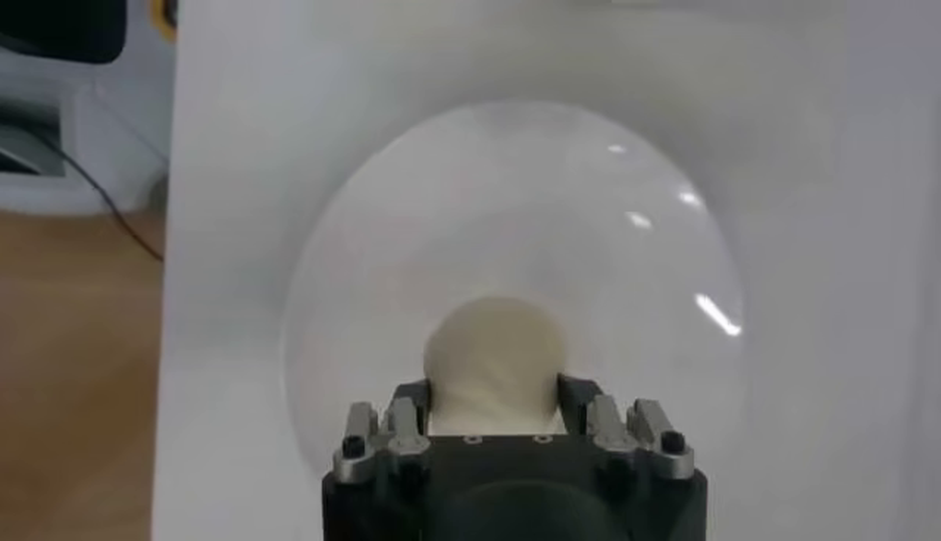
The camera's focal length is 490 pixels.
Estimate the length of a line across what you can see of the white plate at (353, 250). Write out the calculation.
Actual span ≈ 30.6 cm
Edges: (294, 274), (742, 320)
Apparent span = sqrt((742 - 294)^2 + (320 - 274)^2) = 450 px
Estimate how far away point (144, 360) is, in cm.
104.2
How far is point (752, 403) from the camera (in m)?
0.388
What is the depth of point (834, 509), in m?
0.416
